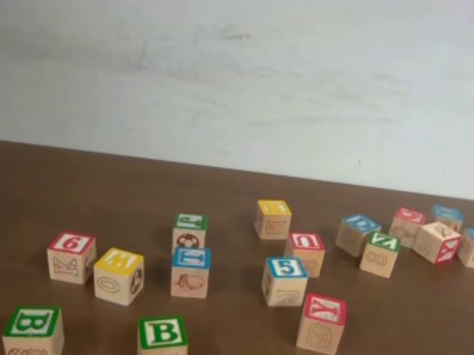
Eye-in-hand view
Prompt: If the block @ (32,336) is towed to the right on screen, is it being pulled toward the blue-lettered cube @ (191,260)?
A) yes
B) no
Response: A

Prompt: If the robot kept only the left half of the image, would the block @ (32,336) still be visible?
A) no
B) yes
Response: B

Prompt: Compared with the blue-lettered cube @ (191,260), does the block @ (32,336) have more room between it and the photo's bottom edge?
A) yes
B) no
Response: B

